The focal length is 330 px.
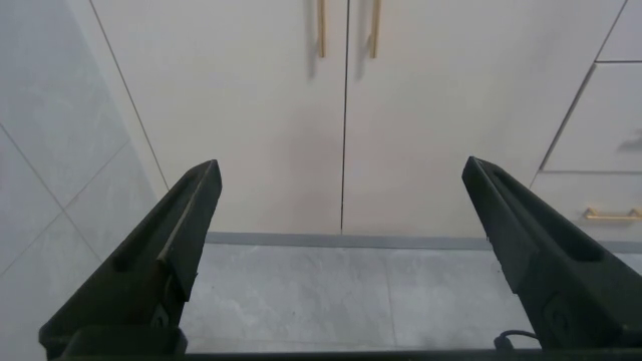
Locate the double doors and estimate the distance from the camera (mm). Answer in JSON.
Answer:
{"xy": [251, 119], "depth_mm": 620}

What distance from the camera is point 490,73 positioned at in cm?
55.1

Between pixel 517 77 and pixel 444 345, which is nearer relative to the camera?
pixel 517 77

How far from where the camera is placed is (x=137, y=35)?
51.7 cm

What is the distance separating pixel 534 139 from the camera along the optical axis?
0.64 metres

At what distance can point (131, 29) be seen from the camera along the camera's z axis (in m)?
0.51

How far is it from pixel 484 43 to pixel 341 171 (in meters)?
0.35

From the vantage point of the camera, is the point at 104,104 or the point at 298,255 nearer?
the point at 104,104

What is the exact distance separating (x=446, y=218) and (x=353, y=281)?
0.962 ft

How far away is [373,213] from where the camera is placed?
2.610 ft

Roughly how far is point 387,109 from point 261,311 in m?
0.57

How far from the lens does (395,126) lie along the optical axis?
62.8 centimetres

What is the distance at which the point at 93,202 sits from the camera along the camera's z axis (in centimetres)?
53.6

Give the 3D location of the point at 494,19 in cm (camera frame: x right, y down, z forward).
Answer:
(26.8, -25.4, 49.4)

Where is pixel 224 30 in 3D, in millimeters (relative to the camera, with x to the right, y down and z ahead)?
(-153, -244, 512)

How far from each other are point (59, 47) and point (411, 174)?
65.6cm

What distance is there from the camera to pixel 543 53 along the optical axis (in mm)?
527

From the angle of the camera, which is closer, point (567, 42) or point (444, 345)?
point (567, 42)
